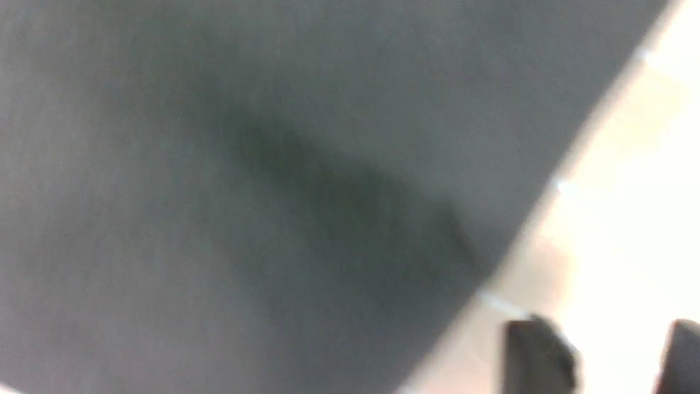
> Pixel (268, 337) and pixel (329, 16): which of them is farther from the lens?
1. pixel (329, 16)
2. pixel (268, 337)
2.
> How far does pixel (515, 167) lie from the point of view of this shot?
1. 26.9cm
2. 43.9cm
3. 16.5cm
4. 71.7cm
3.
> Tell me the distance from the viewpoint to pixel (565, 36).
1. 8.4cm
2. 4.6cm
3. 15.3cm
3.
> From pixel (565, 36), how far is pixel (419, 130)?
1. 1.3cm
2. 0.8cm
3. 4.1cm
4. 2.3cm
3.
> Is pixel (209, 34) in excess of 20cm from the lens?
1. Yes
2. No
2.
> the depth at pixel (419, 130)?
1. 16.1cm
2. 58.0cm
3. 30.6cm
1.
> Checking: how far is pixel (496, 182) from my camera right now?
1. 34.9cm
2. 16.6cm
2.
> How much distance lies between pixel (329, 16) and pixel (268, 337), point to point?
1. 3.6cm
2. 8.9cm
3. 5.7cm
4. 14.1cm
2.
